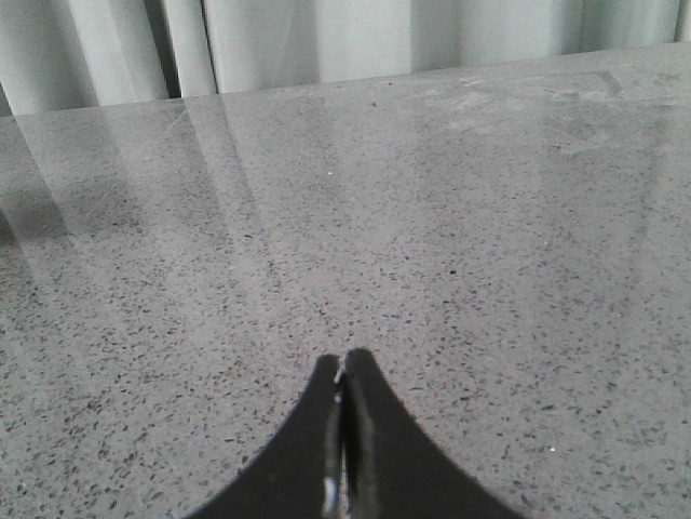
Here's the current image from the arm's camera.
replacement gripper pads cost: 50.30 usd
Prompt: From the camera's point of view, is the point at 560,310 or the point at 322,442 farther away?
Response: point at 560,310

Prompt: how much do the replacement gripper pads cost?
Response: they cost 50.30 usd.

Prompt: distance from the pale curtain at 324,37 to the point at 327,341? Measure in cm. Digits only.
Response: 47.0

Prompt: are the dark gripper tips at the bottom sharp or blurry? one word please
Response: blurry

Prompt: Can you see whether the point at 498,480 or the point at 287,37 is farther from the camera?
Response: point at 287,37

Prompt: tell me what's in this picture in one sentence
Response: a mostly bare, speckled grey surface with a pale, vertically folded backdrop behind it and dark gripper tips poking in at the bottom.

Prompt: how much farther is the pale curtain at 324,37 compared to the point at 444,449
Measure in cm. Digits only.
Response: 43.0

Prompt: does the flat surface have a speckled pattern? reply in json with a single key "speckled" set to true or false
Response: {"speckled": true}

